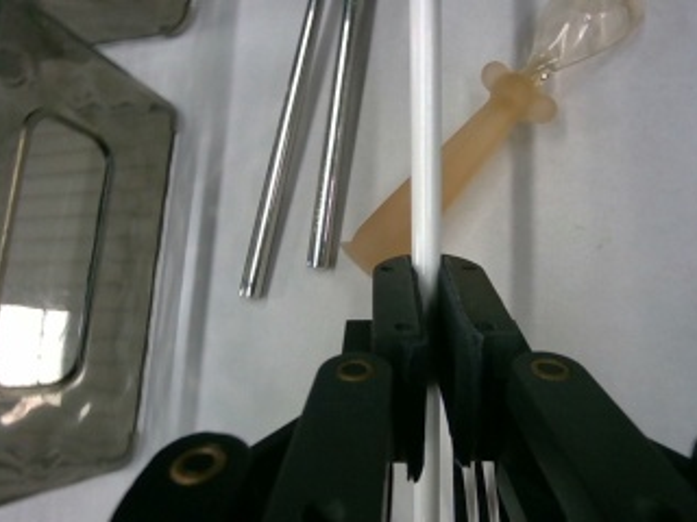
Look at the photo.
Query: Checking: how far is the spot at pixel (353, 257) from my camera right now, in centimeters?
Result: Approximately 15.3 cm.
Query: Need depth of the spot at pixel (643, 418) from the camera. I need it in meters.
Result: Roughly 0.127 m.
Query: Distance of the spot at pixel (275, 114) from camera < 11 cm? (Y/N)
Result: N
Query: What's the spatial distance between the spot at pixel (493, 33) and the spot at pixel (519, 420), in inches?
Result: Close to 5.8 in.
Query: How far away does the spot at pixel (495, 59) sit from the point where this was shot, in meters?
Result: The depth is 0.162 m.
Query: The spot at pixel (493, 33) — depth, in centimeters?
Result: About 16.4 cm.
